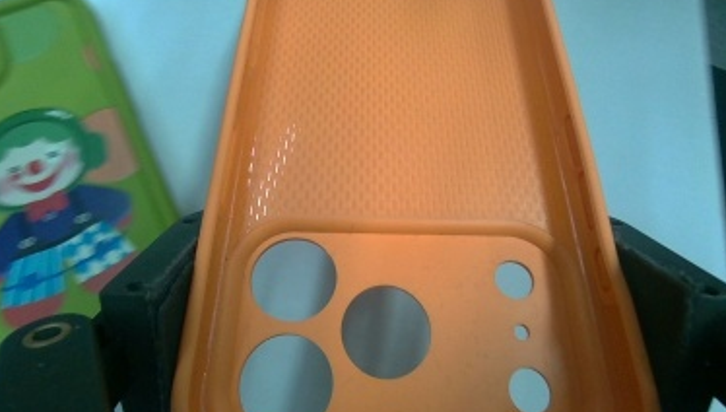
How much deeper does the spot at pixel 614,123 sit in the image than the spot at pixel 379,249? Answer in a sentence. Along the optical axis, the spot at pixel 614,123 is offset behind the spot at pixel 379,249 by 0.100 m.
